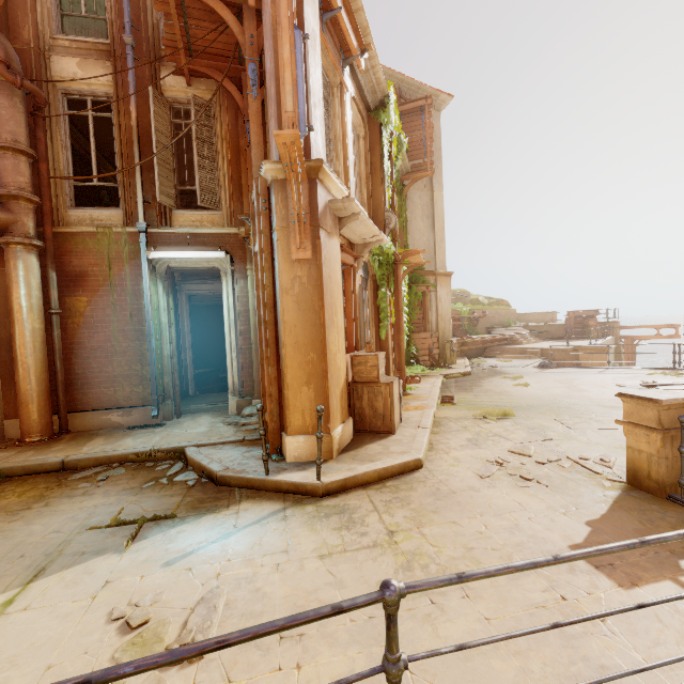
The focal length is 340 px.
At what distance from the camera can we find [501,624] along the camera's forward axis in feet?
8.11

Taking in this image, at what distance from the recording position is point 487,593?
2.76 meters

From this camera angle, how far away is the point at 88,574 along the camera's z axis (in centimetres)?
323

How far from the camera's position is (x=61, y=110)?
7.77 m

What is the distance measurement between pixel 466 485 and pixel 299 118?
5.41 metres

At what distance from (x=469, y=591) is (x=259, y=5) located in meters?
9.12

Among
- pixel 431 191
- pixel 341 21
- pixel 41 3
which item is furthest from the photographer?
pixel 431 191

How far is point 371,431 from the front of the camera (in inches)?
259

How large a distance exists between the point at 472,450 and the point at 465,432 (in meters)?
1.02

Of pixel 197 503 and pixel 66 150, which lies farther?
pixel 66 150

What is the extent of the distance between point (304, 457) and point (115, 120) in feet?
28.5

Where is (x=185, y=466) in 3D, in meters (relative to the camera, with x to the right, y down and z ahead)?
(-2.65, 2.11, 5.79)

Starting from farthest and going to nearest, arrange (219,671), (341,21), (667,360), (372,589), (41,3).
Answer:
1. (667,360)
2. (41,3)
3. (341,21)
4. (372,589)
5. (219,671)

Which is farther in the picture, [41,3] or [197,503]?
[41,3]

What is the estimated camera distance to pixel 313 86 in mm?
5551

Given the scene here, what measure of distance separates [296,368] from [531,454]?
158 inches

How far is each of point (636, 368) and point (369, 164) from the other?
13.2 meters

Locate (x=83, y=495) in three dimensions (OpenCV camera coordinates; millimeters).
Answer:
(-3694, 2195, 4895)

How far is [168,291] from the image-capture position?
8281 mm

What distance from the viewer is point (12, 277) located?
6730 mm

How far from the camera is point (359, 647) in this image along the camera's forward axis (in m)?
2.36

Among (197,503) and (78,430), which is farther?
(78,430)

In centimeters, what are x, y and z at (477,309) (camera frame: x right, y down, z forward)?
(1008, -243, 2550)
